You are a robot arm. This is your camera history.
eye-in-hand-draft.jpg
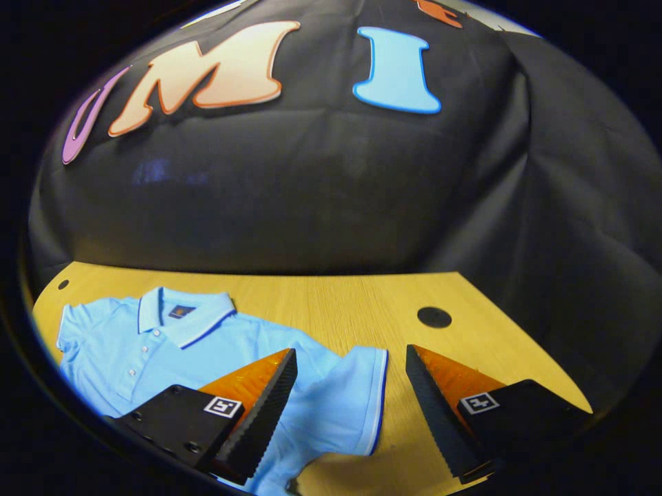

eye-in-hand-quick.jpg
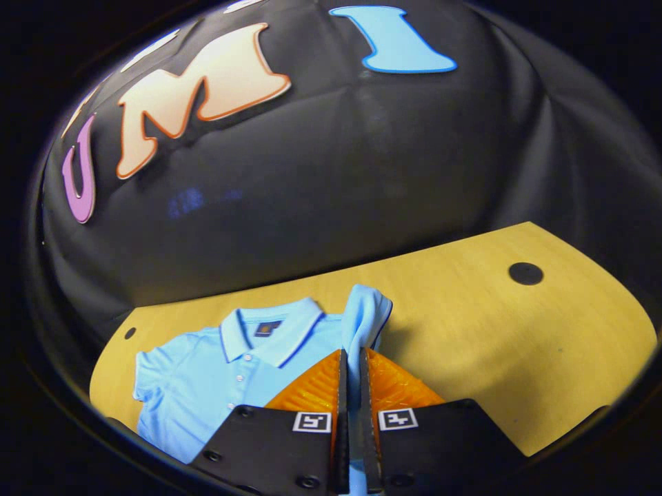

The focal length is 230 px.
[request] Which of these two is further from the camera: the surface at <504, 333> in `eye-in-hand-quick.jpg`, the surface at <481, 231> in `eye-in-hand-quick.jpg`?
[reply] The surface at <481, 231> in `eye-in-hand-quick.jpg`.
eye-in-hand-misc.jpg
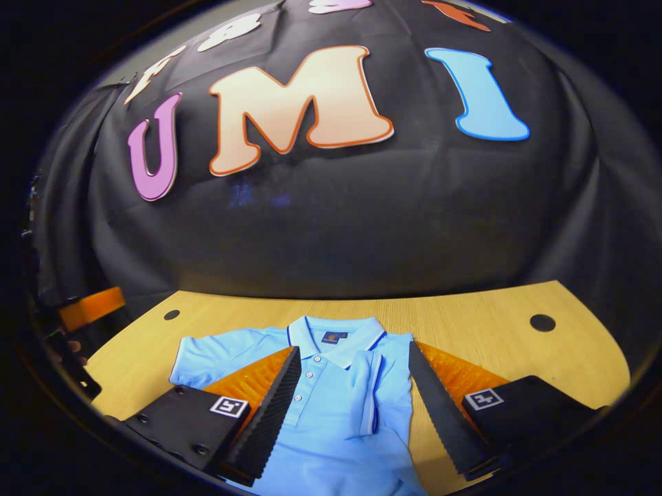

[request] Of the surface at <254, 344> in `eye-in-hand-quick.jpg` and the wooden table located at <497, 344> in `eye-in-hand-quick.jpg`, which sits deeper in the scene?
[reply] The surface at <254, 344> in `eye-in-hand-quick.jpg`.
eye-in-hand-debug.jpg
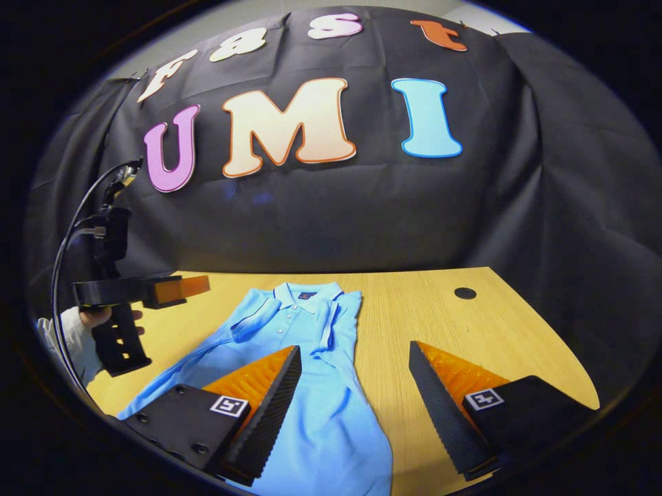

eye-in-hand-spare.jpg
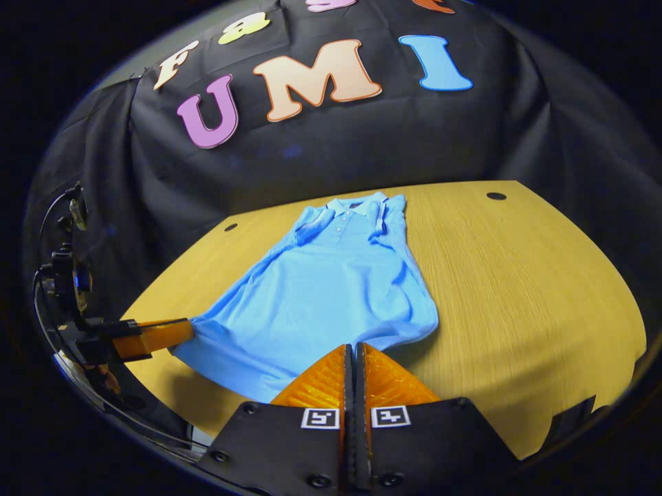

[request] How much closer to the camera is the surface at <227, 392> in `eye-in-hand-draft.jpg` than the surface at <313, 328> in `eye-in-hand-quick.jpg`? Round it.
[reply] 19 centimetres.
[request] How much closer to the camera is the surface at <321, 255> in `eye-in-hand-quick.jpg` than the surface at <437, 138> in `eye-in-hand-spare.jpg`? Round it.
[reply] 15 centimetres.
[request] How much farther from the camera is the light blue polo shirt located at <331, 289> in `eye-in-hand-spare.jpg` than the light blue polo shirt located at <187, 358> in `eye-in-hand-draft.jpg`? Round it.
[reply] 14 centimetres.
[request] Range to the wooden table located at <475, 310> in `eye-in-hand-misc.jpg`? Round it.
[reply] 33 centimetres.
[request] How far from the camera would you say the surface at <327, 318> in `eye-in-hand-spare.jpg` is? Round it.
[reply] 28 centimetres.
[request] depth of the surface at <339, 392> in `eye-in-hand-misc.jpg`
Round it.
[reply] 23 centimetres.
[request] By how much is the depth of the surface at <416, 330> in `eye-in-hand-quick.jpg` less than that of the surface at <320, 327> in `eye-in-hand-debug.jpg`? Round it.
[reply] 16 centimetres.
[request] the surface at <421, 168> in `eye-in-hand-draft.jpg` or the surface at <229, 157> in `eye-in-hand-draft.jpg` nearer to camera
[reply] The surface at <229, 157> in `eye-in-hand-draft.jpg`.
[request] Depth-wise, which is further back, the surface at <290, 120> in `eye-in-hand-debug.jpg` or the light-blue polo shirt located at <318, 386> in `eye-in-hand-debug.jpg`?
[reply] The surface at <290, 120> in `eye-in-hand-debug.jpg`.
